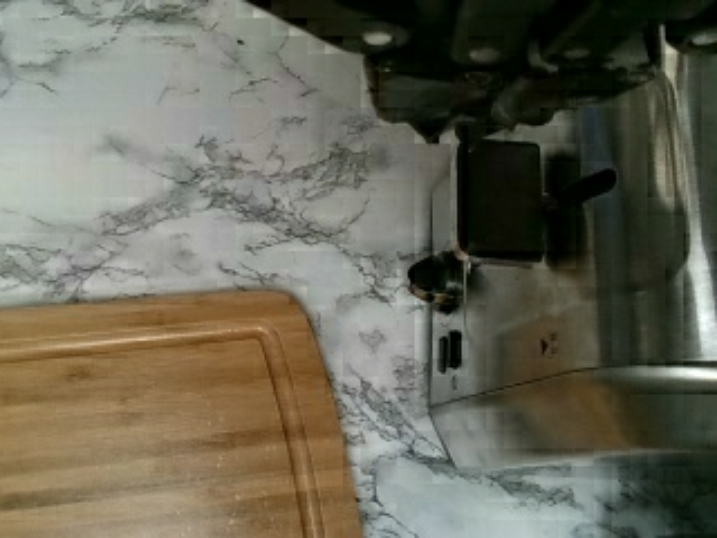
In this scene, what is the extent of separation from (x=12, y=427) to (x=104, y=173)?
131 mm

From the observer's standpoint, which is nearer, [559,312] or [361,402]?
[559,312]

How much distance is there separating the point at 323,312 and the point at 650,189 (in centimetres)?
19.0

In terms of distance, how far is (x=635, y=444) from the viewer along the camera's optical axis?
192mm

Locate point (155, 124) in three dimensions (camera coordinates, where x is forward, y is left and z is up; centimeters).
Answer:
(36.2, 10.7, 7.7)

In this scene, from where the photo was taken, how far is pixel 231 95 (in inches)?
14.69

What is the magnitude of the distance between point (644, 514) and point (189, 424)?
22.6cm

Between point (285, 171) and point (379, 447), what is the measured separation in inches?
5.90

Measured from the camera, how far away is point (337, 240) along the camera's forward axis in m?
0.361

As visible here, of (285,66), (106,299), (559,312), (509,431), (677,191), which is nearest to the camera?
(677,191)

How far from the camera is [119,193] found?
34.8 cm

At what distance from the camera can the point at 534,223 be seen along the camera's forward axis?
221 mm

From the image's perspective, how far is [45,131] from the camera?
35.0cm

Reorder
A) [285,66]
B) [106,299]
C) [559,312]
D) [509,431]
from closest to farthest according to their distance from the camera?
[559,312] → [509,431] → [106,299] → [285,66]

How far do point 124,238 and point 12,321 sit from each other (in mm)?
66

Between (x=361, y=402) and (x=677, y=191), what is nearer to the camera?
(x=677, y=191)

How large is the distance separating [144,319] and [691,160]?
0.231m

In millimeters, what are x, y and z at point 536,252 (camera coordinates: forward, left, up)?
(219, -56, 5)

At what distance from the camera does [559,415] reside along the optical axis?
21.5 cm

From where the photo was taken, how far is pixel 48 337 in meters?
0.304

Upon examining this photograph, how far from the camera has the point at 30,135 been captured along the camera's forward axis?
1.142 feet

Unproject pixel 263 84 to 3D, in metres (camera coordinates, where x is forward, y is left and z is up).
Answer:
(0.378, 0.052, 0.102)

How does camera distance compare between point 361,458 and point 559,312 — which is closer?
point 559,312
